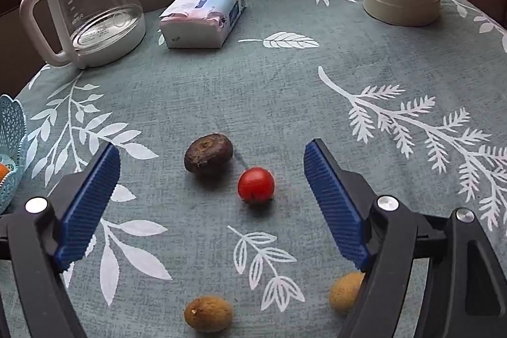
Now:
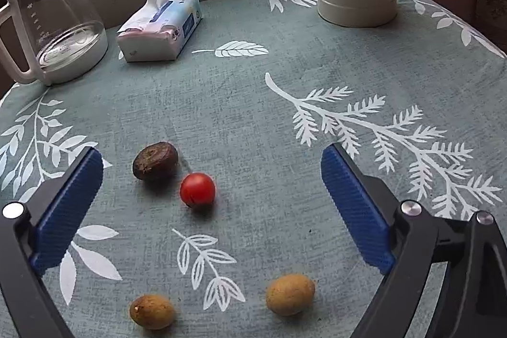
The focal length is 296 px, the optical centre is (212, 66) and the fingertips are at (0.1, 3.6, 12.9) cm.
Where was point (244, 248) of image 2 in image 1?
[304, 246]
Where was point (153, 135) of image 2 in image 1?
[202, 126]
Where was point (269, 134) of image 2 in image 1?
[325, 130]
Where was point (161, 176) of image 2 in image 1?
[214, 169]
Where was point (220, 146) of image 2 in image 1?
[275, 140]
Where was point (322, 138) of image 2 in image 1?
[378, 135]
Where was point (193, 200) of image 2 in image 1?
[252, 196]
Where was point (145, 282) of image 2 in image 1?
[198, 282]
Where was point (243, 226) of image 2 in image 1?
[303, 223]
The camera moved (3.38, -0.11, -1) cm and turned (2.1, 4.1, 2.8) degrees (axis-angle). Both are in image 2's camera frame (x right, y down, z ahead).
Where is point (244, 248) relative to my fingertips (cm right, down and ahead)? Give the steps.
Match in image 1: (304, 246)
Lens distortion: too large to triangulate
Depth by eye ~ 17.4 cm
Right of the camera ~ 2.2 cm
Down from the camera ~ 12.4 cm
From the fingertips = (right, down, depth) - fingertips = (2.2, 12.4, 17.4) - (0.1, 3.6, 12.9) = (2.1, 8.8, 4.5) cm
Is that point where the fingertips would close? no
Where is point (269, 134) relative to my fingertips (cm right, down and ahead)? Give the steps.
Match in image 1: (325, 130)
Lens distortion: too large to triangulate
Depth by eye ~ 25.5 cm
Right of the camera ~ 5.1 cm
Down from the camera ~ 6.1 cm
From the fingertips = (right, down, depth) - fingertips = (5.1, 6.1, 25.5) - (0.1, 3.6, 12.9) = (5.0, 2.5, 12.6) cm
Is that point where the fingertips would close? no
